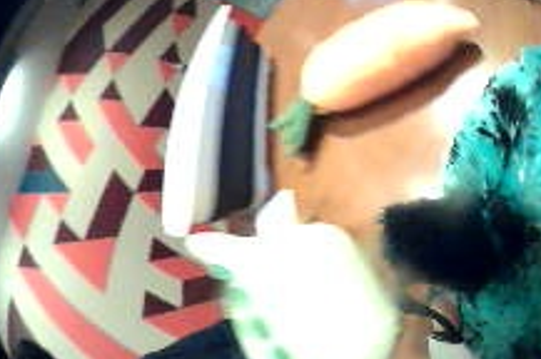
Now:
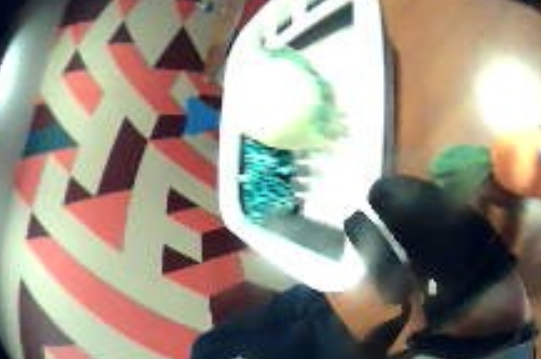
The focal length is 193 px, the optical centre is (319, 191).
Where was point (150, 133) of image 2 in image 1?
[137, 186]
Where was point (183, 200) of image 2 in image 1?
[166, 250]
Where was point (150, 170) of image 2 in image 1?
[136, 220]
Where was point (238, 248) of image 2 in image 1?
[216, 295]
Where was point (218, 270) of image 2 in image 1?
[196, 316]
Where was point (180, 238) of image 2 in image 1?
[161, 284]
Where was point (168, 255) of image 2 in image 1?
[149, 300]
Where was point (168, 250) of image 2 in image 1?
[149, 295]
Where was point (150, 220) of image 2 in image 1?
[134, 266]
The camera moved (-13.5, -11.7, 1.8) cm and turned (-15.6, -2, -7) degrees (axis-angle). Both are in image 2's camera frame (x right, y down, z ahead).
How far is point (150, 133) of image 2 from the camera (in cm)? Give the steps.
In image 1: (137, 186)
Lens distortion: too large to triangulate
Depth ≈ 142.9 cm
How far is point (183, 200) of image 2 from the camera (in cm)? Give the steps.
In image 1: (166, 250)
Lens distortion: too large to triangulate
Depth ≈ 138.2 cm
